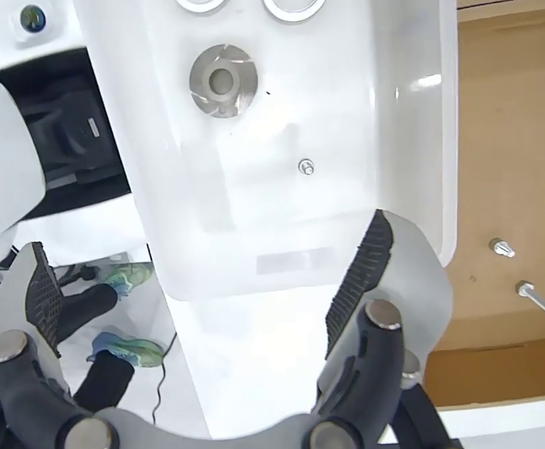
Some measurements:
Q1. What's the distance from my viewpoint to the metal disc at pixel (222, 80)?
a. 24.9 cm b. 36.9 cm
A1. a.

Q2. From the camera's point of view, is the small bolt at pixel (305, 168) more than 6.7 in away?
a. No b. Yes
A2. b.

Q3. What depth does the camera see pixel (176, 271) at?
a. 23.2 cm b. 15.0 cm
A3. a.

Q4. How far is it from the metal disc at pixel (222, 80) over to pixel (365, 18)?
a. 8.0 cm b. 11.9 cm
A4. b.

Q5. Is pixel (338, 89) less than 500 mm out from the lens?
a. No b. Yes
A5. b.

